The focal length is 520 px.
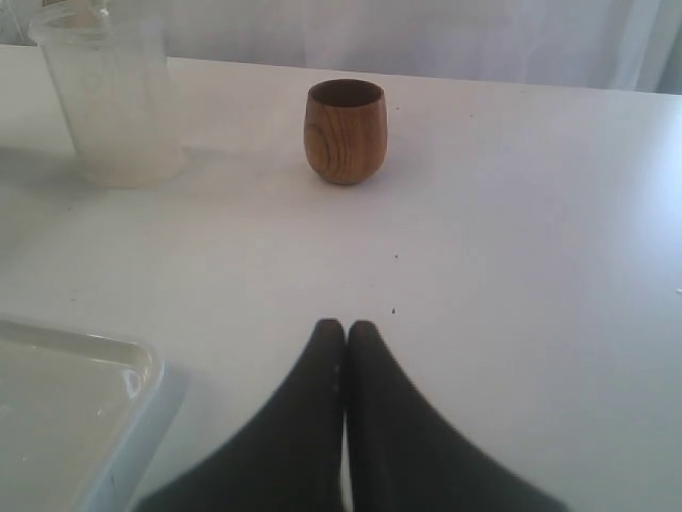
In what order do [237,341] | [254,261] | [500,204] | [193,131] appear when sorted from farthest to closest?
[193,131] → [500,204] → [254,261] → [237,341]

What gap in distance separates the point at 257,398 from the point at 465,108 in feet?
1.561

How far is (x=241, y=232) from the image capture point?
17.78 inches

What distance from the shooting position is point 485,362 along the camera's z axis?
13.11 inches

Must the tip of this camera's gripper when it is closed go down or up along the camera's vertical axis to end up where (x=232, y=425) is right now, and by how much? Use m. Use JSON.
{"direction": "down", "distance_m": 0.074}

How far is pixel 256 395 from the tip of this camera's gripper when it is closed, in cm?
20.8

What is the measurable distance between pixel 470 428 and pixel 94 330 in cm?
25.5

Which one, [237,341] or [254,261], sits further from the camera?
[254,261]

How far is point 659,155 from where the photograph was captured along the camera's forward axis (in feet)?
1.830

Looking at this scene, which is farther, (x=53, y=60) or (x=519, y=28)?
(x=519, y=28)

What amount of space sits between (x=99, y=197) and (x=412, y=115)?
363 millimetres

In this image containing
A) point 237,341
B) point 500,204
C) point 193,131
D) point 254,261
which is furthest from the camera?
point 193,131

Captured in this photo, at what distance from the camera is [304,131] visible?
0.543 metres

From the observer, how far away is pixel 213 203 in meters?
0.489

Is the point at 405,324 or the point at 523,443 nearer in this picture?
the point at 523,443

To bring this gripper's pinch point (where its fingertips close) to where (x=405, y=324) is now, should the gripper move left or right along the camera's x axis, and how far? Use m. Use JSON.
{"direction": "right", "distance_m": 0.044}

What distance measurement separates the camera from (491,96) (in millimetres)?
685

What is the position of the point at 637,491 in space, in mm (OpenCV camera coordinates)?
(151, 129, 267)

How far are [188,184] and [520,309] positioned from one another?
1.081 feet

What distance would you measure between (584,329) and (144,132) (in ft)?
1.328

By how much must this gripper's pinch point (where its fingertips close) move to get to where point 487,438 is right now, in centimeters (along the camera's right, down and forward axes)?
(7.9, 7.7, 16.8)

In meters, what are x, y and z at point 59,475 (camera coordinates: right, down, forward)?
(-0.142, 0.122, 0.268)

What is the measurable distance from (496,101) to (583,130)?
11.6 centimetres

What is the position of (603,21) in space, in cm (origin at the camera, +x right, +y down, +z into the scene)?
(35.9, -29.0, 72.2)

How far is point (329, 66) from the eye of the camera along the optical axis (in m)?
0.811

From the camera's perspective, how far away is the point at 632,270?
1.327 feet

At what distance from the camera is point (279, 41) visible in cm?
81.4
